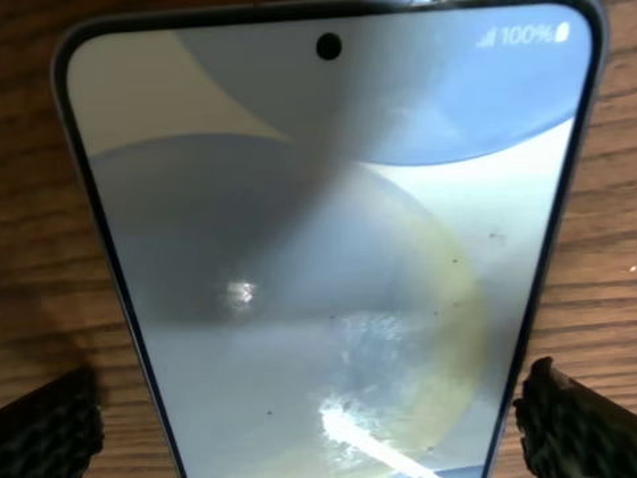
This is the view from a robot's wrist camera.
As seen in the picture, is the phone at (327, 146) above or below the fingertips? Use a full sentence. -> The phone at (327, 146) appears above the fingertips in the picture.
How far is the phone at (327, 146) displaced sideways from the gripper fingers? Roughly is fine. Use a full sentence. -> To be in line with the phone, the fingertips should slide 6 mm to the right.
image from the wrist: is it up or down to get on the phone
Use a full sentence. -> To point straight at the phone, the robot's hand shifts in its camera picture up.
